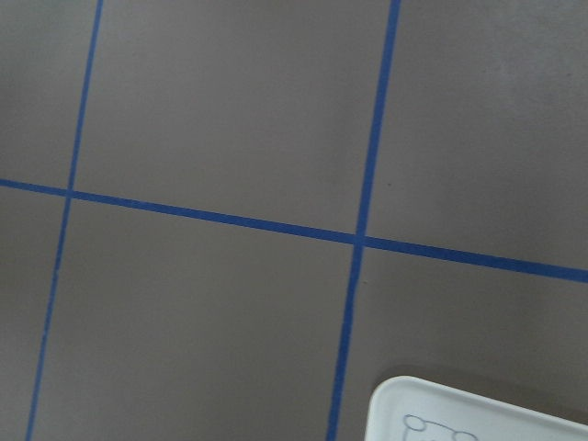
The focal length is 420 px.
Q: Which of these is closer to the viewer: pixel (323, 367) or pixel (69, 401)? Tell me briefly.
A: Looks like pixel (323, 367).
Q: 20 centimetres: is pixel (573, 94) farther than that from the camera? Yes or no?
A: Yes
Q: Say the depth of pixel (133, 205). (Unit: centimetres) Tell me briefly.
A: That's 51.8 centimetres.
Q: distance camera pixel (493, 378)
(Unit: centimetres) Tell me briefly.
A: 35.5 centimetres, roughly.
